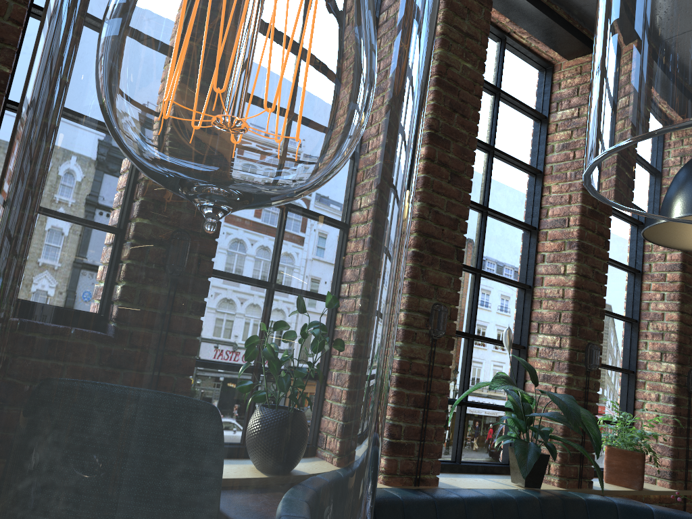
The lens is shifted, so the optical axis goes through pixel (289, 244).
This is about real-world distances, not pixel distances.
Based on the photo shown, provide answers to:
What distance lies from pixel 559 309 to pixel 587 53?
1.49 meters

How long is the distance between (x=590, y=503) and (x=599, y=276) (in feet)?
3.91

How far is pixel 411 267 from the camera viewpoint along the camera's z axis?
2.49 meters

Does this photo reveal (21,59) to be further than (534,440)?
No

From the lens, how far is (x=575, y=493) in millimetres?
2876

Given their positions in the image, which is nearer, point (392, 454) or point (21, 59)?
point (21, 59)

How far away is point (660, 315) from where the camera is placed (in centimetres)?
392

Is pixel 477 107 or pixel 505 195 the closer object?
pixel 477 107

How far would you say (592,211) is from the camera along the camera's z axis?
10.8 ft

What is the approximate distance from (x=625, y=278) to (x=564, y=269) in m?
1.12

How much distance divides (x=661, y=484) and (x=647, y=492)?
39cm

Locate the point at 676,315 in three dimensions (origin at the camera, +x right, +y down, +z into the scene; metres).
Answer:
(2.50, 0.46, 3.85)

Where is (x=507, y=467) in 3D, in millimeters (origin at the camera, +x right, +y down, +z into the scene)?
(1158, 1184, 3150)

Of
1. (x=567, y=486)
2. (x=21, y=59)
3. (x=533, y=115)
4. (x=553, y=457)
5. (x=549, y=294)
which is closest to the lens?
(x=21, y=59)

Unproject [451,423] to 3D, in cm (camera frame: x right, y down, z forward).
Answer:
(81, 90, 299)

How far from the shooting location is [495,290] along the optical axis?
10.6ft

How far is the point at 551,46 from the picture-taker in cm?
341

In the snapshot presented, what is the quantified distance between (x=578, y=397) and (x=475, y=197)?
118 centimetres

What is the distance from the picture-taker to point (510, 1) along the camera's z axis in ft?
10.1

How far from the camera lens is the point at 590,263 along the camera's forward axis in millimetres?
3260

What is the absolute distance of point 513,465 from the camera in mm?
2862

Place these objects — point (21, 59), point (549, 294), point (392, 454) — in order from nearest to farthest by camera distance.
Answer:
point (21, 59) → point (392, 454) → point (549, 294)

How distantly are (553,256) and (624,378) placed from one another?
4.26 ft
